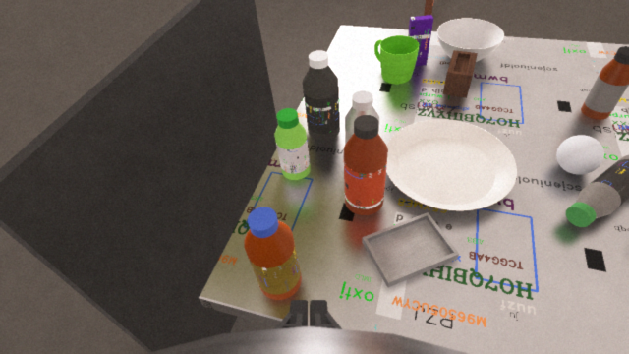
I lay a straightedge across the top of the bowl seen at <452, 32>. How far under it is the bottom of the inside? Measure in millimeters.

approximately 47 millimeters

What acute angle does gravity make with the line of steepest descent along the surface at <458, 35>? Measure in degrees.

approximately 38°

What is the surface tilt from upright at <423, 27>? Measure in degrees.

approximately 0°

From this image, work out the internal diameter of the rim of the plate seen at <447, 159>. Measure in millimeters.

approximately 189 millimeters

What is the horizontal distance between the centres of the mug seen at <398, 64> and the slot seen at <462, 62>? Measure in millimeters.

approximately 118 millimeters

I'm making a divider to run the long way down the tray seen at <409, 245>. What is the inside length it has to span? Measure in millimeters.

approximately 91 millimeters

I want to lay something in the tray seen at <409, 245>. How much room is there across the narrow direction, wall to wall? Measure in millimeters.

approximately 63 millimeters

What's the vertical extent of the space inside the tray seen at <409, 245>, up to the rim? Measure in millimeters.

approximately 8 millimeters

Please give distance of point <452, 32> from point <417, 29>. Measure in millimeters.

approximately 134 millimeters

